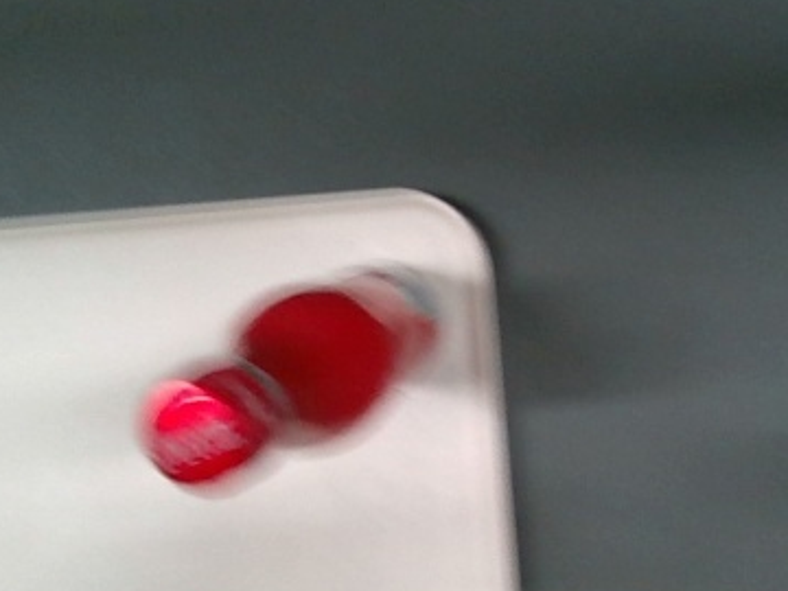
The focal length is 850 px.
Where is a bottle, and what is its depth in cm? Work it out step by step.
Pixel: (322, 351)
Edges: (261, 307), (314, 441)
Size in the image = sqrt((314 - 261)^2 + (441 - 307)^2) = 144 px
Actual size: about 4.4 cm
Distance from the camera = focal length * actual size / size in the image = 850 * 4.4 / 144 = 26.0 cm
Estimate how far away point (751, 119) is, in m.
0.350
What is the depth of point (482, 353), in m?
0.368
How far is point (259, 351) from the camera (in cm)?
23.3
